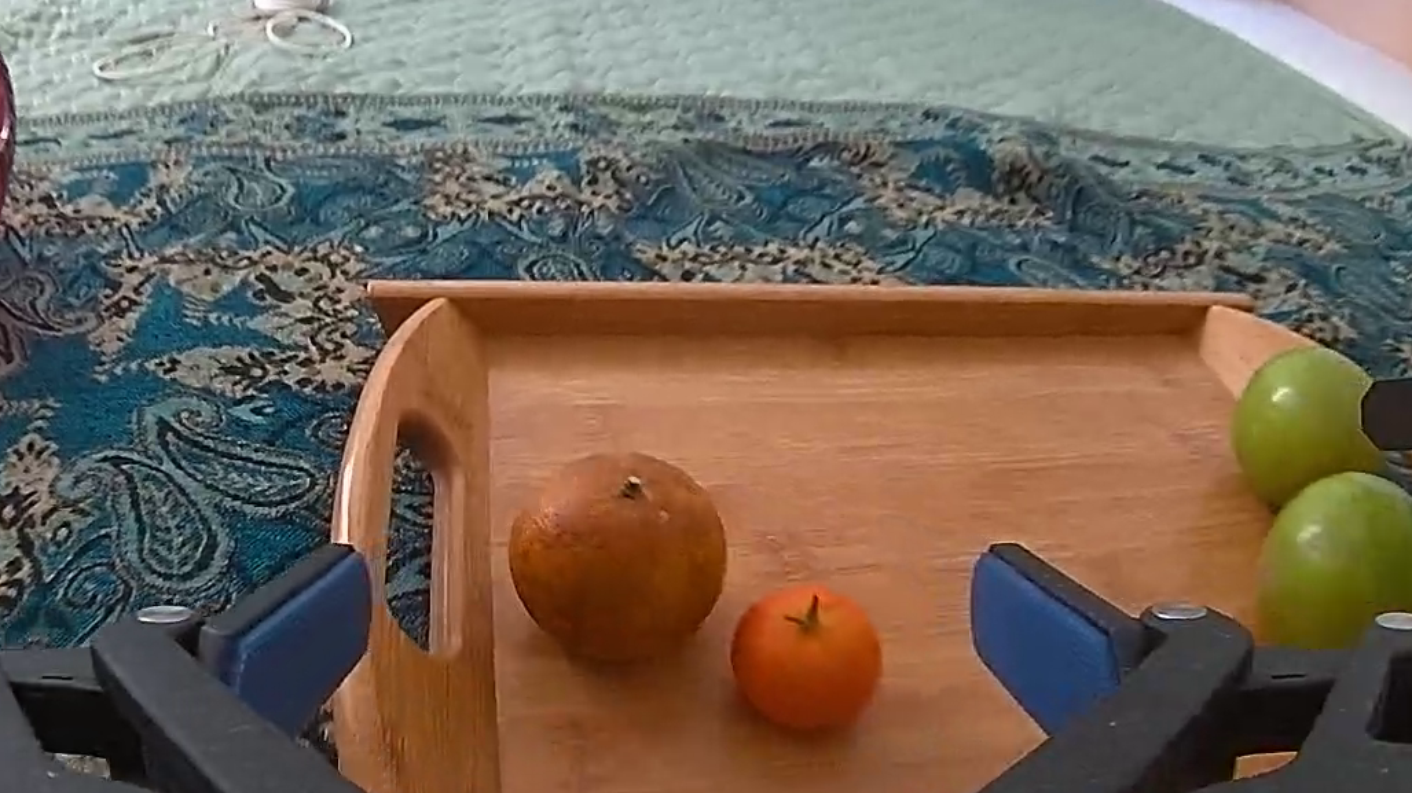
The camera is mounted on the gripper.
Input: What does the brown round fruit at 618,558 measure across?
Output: 4.9 centimeters
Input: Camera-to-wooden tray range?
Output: 34.1 centimeters
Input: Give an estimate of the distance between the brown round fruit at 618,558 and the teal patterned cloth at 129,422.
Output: 18.5 centimeters
